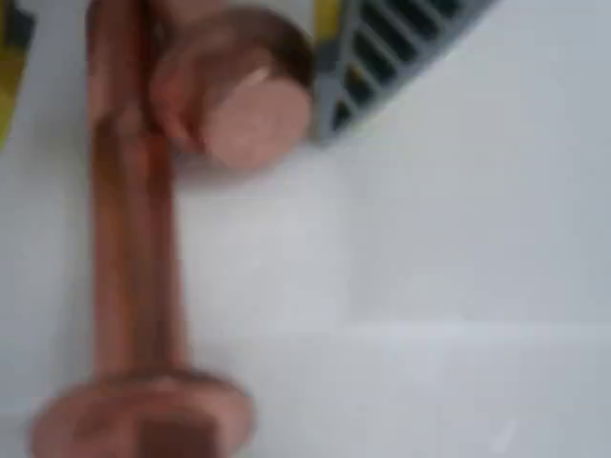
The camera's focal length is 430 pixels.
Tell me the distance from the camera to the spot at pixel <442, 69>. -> About 13.0 cm
